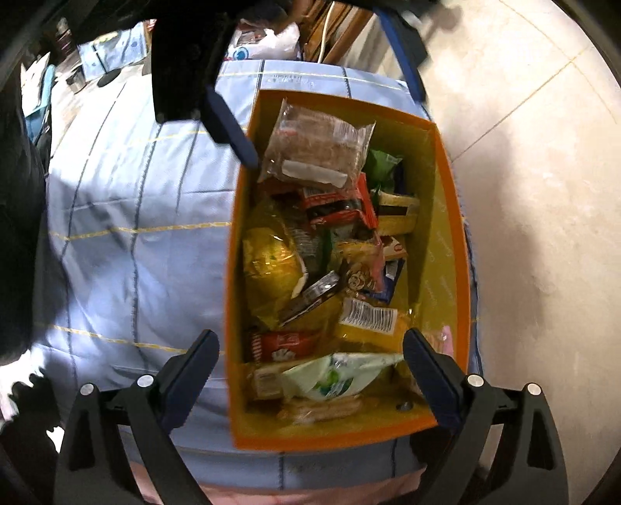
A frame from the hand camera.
(1) Which would the camera see as farther away: the surface at (208, 456) or the surface at (270, 366)? Tell me briefly.
Solution: The surface at (208, 456).
(2) Camera-wise, the surface at (470, 129) or the surface at (317, 405), which is closer? Answer in a sentence.
Solution: The surface at (317, 405) sits closer.
(3) From the camera's point of view, is the surface at (345, 213) more than 42 centimeters away?
Solution: No.
(4) How far away from the viewer does the surface at (261, 463) sit? [cm] Answer in a sentence.
Solution: The surface at (261, 463) sits about 28.5 centimeters away.
(5) Where along the depth axis is the surface at (127, 212), counting from the camera? [cm] Tell me briefly.
Solution: Close to 29.3 centimeters.
